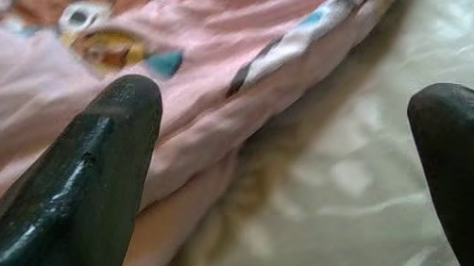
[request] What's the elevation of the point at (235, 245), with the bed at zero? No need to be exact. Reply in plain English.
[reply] The point at (235, 245) is 0 centimeters above the bed.
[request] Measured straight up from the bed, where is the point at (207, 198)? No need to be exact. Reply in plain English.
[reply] Measured up from the bed, the point at (207, 198) is at 2 centimeters.
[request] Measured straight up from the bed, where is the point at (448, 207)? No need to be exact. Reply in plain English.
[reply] Relative to the bed, the height of the point at (448, 207) is 19 centimeters.
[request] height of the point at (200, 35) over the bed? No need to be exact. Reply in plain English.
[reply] Relative to the bed, the height of the point at (200, 35) is 3 centimeters.
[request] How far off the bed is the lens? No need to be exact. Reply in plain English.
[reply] The lens's height over the bed is 27 centimeters.
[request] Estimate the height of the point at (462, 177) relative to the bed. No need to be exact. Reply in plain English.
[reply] The point at (462, 177) is 20 centimeters above the bed.
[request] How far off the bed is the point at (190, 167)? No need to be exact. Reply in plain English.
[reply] Relative to the bed, the height of the point at (190, 167) is 5 centimeters.
